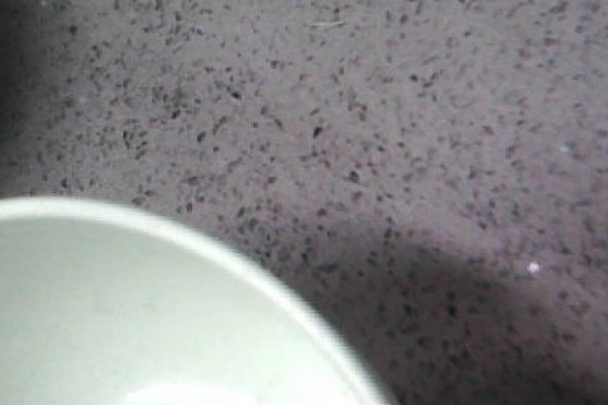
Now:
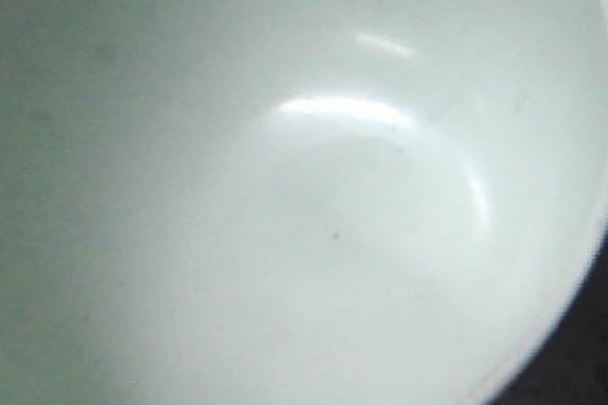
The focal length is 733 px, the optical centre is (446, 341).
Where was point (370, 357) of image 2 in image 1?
out of view
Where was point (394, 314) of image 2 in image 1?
out of view
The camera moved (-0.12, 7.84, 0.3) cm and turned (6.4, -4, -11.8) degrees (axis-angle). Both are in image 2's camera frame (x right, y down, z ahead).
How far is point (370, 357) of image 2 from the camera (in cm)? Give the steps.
In image 1: out of view, so can't triangulate
Depth by eye ≈ 16.1 cm
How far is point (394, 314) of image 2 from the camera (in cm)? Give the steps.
In image 1: out of view, so can't triangulate
Depth by eye ≈ 16.3 cm
